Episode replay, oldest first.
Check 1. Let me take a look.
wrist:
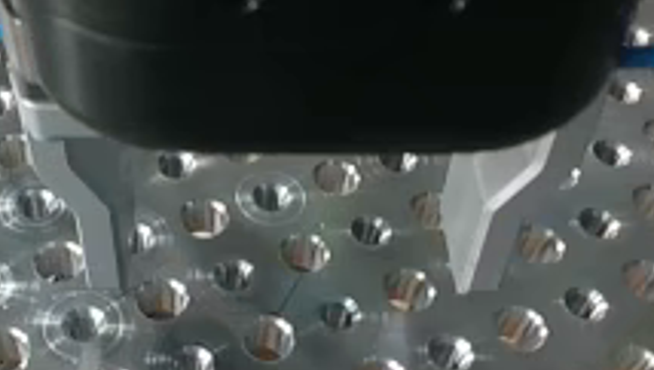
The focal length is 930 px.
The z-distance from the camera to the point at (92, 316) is 0.157 m.
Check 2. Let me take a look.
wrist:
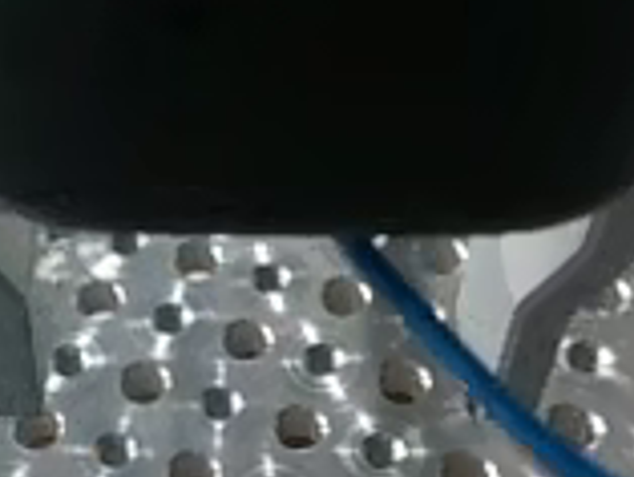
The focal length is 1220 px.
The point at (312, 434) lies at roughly 0.212 m from the camera.
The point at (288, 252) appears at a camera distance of 0.230 m.
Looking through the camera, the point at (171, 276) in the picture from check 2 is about 0.226 m away.
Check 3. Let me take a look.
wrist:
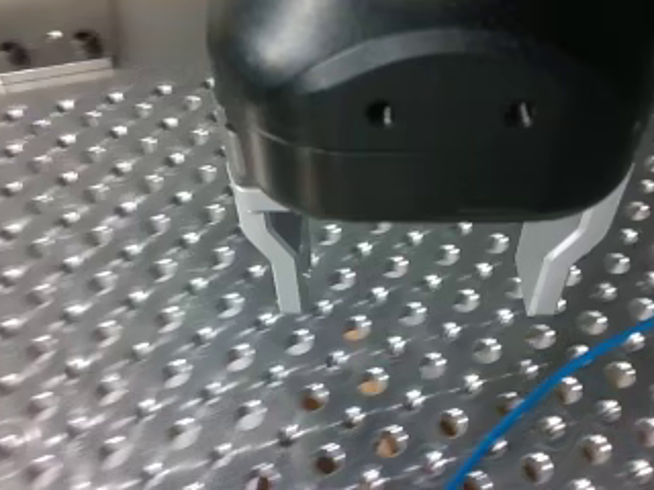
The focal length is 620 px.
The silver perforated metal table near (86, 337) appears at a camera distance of 0.210 m.
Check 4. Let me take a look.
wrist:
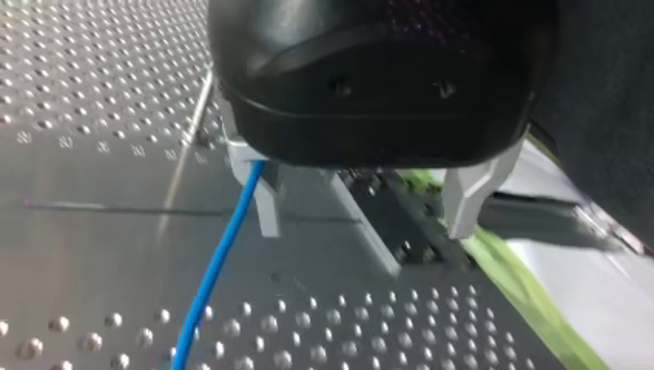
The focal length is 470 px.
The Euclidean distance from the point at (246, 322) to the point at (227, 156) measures 0.143 m.
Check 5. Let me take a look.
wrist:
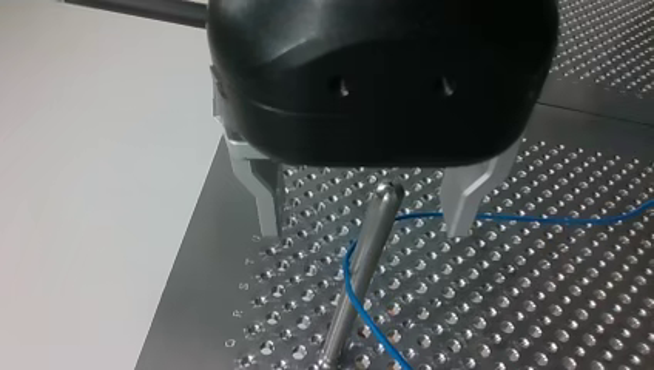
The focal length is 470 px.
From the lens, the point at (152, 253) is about 0.327 m away.
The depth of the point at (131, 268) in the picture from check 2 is 0.227 m.
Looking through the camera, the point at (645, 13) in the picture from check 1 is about 0.233 m away.
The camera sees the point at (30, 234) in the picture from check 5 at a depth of 0.324 m.
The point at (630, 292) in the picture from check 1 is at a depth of 0.178 m.
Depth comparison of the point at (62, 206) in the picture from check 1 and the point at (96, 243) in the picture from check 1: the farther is the point at (62, 206) in the picture from check 1.
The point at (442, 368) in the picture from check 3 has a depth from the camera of 0.202 m.
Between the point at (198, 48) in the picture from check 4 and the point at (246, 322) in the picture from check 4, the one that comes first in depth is the point at (246, 322) in the picture from check 4.
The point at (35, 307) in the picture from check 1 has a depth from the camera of 0.156 m.
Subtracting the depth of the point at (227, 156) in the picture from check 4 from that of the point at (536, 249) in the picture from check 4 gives 0.095 m.
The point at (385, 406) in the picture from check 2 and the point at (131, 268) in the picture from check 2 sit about 0.054 m from each other.
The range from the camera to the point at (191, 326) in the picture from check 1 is 0.159 m.
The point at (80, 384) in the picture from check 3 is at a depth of 0.201 m.
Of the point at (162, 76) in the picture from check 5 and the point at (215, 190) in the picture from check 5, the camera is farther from the point at (162, 76) in the picture from check 5.
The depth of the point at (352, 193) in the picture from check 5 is 0.386 m.
